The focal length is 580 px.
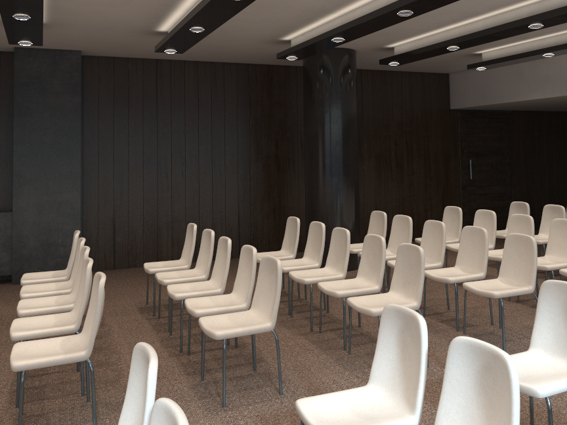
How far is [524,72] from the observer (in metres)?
9.07

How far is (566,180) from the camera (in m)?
12.2

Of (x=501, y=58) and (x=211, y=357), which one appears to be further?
(x=501, y=58)

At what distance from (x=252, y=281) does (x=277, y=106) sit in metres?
5.29

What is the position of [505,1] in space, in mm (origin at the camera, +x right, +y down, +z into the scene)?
(2235, -2101, 5481)

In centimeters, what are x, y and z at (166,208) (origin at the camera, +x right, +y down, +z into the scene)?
(-179, -7, 895)

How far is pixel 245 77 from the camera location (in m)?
9.24

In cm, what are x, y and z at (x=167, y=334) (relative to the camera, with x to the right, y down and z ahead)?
(-108, 111, 564)

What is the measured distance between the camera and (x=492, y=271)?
26.4ft

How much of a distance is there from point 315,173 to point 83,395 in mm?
4647

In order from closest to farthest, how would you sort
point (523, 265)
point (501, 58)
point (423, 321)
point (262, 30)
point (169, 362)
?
point (423, 321), point (169, 362), point (523, 265), point (262, 30), point (501, 58)

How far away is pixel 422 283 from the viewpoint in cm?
464

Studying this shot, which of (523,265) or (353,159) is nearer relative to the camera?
(523,265)

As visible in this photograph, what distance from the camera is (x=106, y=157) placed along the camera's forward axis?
853 centimetres

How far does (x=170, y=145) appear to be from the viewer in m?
8.88

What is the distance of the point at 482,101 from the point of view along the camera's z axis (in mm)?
10044

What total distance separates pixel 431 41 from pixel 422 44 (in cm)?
19

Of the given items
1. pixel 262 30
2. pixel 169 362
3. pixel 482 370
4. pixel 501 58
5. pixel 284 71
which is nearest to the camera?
pixel 482 370

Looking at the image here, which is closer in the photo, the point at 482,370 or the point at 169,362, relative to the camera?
the point at 482,370

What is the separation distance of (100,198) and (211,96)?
2.28 metres

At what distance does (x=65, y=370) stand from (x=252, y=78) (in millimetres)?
5766

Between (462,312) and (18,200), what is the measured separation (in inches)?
226

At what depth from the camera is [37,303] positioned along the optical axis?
4991 millimetres
